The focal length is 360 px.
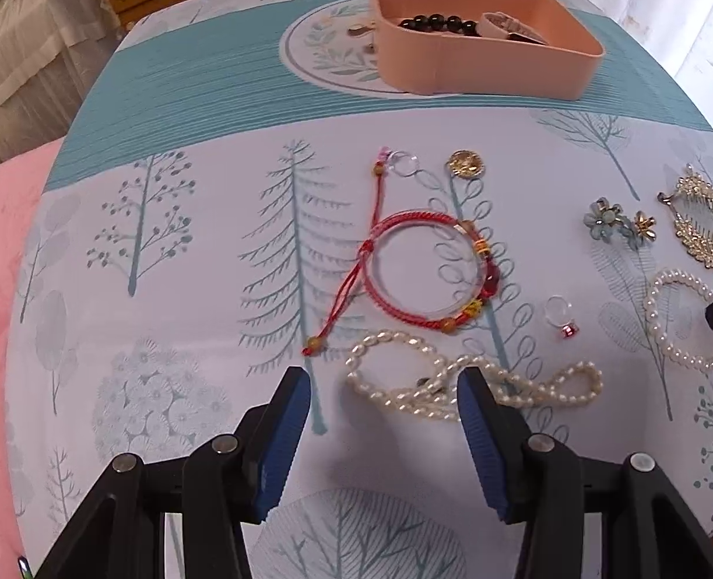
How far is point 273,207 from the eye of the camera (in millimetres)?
188

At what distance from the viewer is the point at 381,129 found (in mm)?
205

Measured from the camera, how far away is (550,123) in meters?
0.204

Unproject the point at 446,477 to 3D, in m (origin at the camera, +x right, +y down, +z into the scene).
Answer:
(0.037, 0.080, 0.133)

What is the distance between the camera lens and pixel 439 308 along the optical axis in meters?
0.161

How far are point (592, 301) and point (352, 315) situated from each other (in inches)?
4.83

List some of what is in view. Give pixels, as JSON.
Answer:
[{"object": "pearl necklace", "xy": [507, 382]}]

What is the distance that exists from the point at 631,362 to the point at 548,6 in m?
0.319

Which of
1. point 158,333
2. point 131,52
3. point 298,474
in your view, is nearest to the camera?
point 298,474

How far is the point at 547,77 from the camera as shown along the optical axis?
19.7 centimetres

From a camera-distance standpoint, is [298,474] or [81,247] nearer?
[298,474]

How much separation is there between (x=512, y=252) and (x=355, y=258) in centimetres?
8.0

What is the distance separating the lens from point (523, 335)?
15.3 cm

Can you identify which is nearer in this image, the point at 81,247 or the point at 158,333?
the point at 158,333

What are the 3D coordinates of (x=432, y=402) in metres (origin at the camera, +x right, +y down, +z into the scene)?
(0.032, 0.048, 0.146)

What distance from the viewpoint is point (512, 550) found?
0.116 metres

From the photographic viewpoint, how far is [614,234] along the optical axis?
0.555ft

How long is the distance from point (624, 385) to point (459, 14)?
13.08 inches
